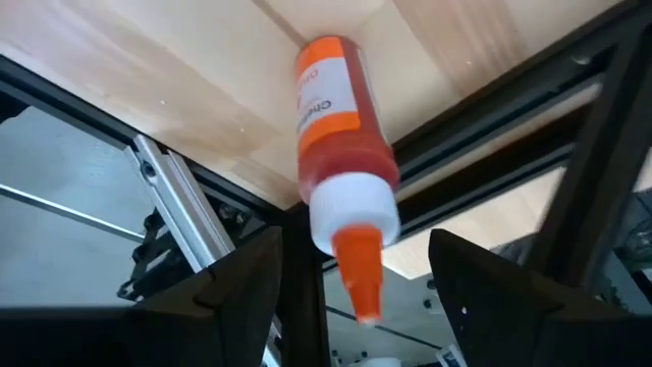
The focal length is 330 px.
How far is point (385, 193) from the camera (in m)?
0.10
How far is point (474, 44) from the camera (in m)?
0.17
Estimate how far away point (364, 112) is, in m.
0.12
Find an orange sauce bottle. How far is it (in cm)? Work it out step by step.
Location: (331, 112)
Edge pixels: (299, 181), (398, 179)
Apparent span = √((398 − 299)² + (181 − 179)²) = 99 px
True span ≈ 3.3 cm
Distance from the camera = focal length × true span ÷ apparent span = 330 × 3.3 ÷ 99 = 11.0 cm
